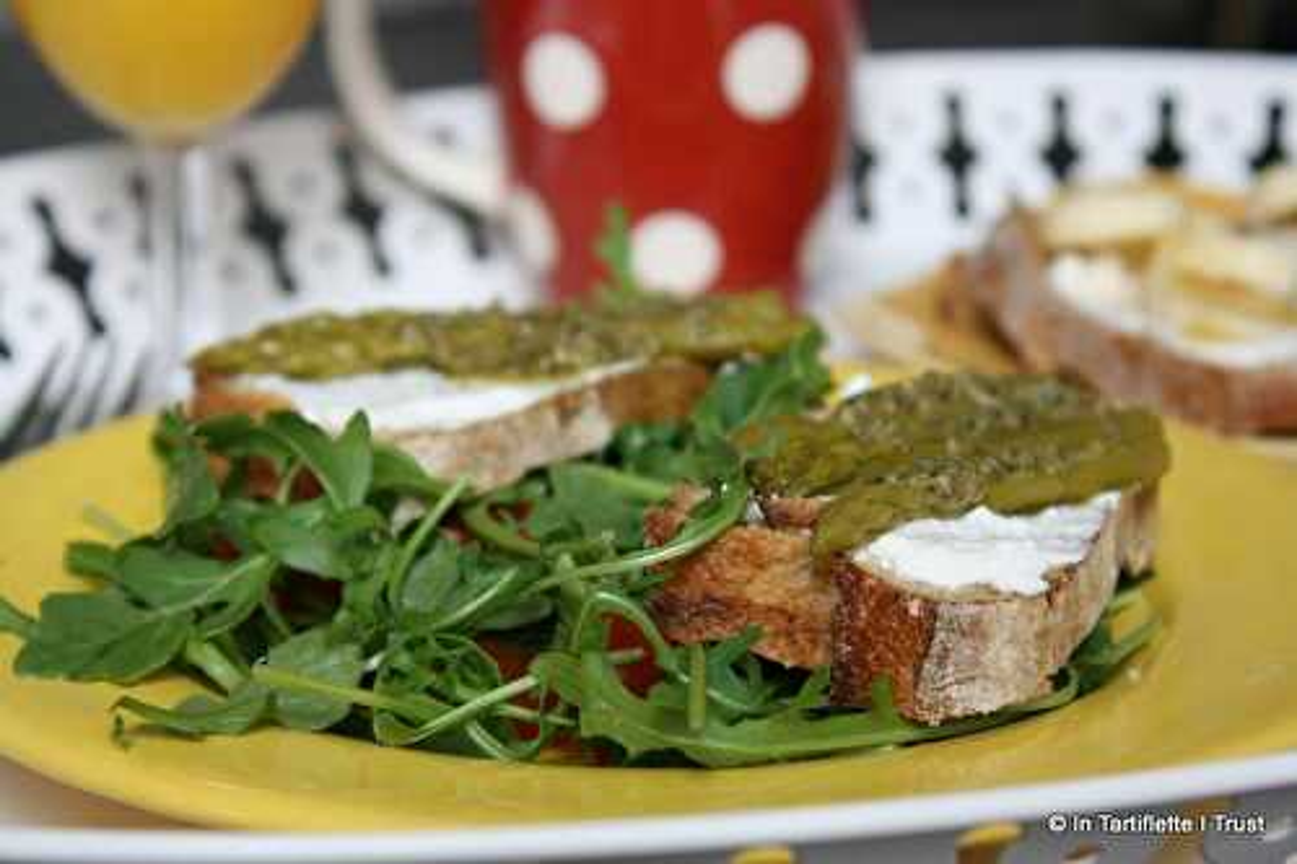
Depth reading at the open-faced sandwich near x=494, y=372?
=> roughly 59.5 centimetres
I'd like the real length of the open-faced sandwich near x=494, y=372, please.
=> roughly 11.6 centimetres
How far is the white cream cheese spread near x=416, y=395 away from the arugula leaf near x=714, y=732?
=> roughly 12.7 centimetres
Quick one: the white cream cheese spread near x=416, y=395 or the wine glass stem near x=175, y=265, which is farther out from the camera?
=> the wine glass stem
